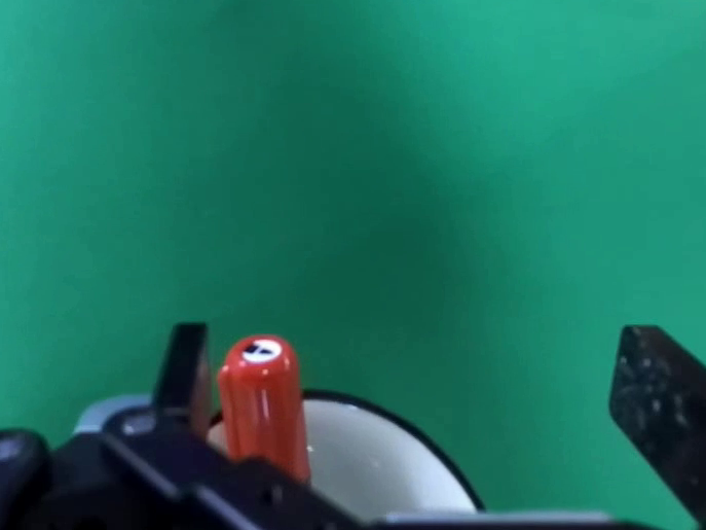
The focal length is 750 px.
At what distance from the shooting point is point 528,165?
0.348 metres

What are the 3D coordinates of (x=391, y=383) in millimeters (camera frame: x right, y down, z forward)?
(13, 44, 282)

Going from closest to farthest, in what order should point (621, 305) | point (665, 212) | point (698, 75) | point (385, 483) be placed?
1. point (385, 483)
2. point (621, 305)
3. point (665, 212)
4. point (698, 75)

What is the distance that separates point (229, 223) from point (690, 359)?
0.184m

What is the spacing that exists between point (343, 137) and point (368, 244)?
0.168 ft

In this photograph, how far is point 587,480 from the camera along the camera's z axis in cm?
29.2

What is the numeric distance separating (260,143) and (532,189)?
4.83 inches

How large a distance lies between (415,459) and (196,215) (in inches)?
5.46

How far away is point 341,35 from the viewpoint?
0.349 m

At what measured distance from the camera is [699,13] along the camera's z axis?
0.432 metres

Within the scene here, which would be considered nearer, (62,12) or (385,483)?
(385,483)

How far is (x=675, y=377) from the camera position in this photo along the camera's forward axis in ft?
0.466

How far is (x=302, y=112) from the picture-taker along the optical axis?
0.323 meters

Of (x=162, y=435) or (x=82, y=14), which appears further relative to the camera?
(x=82, y=14)

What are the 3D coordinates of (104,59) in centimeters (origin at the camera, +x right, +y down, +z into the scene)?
(-10.3, -8.6, 30.4)

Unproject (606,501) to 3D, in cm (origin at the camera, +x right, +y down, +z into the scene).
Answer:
(9.3, 8.7, 29.0)

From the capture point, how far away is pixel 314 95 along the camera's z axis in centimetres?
32.9

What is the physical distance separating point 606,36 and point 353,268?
0.666ft

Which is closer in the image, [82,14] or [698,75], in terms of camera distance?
[82,14]

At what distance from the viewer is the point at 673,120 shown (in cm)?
38.9

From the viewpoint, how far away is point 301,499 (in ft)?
0.296

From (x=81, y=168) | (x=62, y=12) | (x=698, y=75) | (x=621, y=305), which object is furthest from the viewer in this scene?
(x=698, y=75)

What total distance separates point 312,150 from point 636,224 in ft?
0.493
